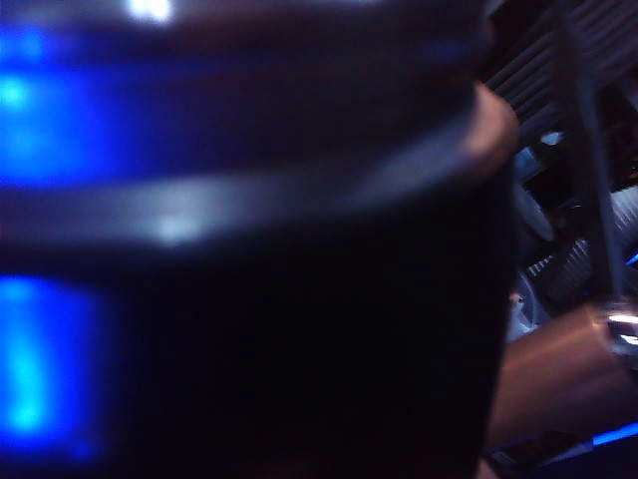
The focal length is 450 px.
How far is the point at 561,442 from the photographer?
27.8cm

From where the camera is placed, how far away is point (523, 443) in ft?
0.941

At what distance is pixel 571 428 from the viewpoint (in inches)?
10.64

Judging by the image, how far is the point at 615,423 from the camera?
26.2 centimetres
